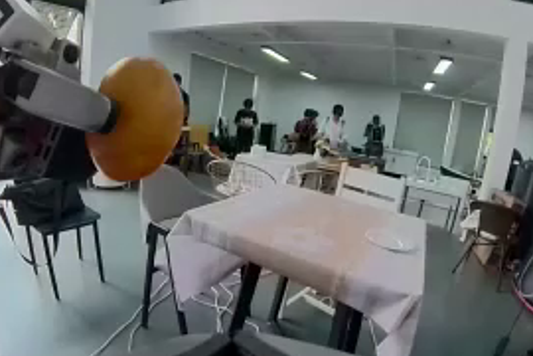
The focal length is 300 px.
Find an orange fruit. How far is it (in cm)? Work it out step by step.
Pixel: (139, 145)
Endpoints: (123, 180), (151, 60)
Span in pixels = √((151 - 123)² + (180 - 60)²) = 123 px
Physical span ≈ 8.8 cm
Distance from the camera = focal length · physical span / span in pixels = 300 · 8.8 / 123 = 21.5 cm
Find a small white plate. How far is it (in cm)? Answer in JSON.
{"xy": [376, 236], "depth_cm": 90.0}
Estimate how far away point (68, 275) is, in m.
1.732
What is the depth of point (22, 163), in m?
0.229
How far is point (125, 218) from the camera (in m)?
2.796
